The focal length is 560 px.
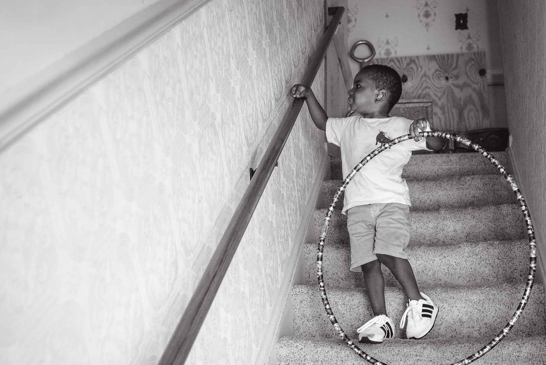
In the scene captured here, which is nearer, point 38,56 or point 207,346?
point 38,56

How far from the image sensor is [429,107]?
179 inches

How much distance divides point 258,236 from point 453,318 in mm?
858

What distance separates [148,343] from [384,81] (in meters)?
1.87

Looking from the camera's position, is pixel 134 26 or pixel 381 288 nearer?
pixel 134 26

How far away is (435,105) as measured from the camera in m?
4.55

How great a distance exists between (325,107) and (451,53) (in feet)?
5.66

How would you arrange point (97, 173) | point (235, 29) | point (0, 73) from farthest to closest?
point (235, 29) → point (97, 173) → point (0, 73)

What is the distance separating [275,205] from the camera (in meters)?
2.07

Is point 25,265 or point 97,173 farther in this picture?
point 97,173

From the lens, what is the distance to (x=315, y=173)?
2.96 meters

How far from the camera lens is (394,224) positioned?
228 cm

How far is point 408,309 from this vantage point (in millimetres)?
2069

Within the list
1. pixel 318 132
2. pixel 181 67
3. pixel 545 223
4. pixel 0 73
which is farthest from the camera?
pixel 318 132

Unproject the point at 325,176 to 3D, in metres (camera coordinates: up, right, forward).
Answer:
(0.03, 0.30, 3.25)

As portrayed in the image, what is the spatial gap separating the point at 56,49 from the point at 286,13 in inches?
69.5

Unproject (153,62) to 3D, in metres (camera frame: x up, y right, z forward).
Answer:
(0.23, -0.23, 1.07)

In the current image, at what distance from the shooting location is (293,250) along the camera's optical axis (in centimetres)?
234

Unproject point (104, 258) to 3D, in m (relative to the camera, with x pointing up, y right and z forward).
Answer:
(-0.12, -0.26, 0.87)

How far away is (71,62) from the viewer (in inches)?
30.1

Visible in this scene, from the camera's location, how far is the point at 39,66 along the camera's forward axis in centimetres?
70

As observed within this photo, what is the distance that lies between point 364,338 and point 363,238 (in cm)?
46

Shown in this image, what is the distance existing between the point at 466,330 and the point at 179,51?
155cm
